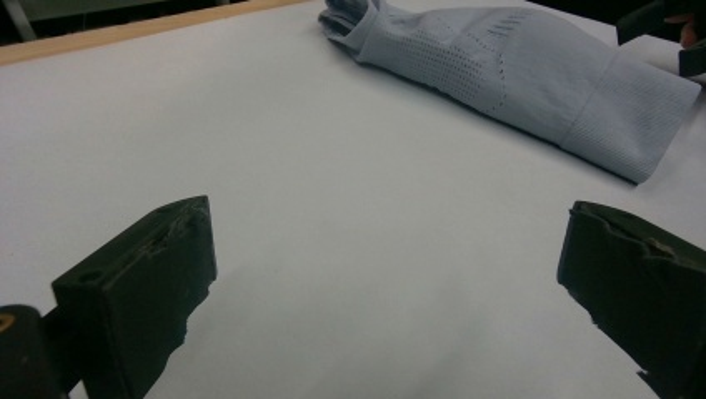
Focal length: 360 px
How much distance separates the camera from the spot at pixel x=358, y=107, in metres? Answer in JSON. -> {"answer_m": 0.280}
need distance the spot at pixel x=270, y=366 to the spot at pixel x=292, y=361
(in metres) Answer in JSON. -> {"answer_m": 0.008}
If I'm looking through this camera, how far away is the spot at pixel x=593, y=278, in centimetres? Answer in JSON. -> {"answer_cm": 7.7}
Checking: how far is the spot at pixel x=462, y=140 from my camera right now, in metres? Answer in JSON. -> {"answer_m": 0.258}
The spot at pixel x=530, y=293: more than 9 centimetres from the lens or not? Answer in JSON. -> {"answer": true}
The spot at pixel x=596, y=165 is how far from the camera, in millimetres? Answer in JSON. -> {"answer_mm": 248}
